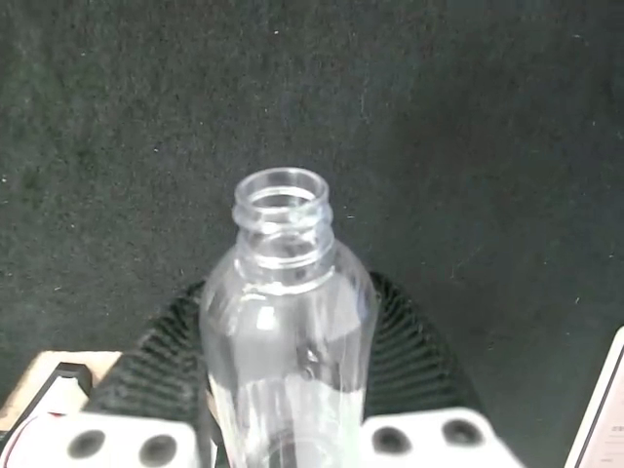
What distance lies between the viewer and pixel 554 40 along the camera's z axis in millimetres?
186

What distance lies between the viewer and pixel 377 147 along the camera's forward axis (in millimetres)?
199

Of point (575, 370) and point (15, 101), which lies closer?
point (15, 101)

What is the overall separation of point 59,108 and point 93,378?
0.460 ft

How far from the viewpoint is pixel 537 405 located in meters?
0.253

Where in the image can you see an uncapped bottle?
(288, 323)

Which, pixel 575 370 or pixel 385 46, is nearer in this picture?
pixel 385 46

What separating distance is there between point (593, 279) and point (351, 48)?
0.548ft

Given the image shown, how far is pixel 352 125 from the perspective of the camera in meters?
0.196

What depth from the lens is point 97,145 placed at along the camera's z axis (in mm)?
195

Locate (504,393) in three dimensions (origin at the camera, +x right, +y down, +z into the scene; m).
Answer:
(0.111, 0.092, 0.249)

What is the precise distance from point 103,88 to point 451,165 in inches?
6.13

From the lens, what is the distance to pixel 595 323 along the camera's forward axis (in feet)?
0.769

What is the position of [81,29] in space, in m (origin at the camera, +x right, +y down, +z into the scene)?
(-0.091, -0.081, 0.179)

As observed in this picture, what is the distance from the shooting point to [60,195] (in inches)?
7.94

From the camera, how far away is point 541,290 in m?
0.227

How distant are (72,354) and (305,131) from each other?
0.166 metres
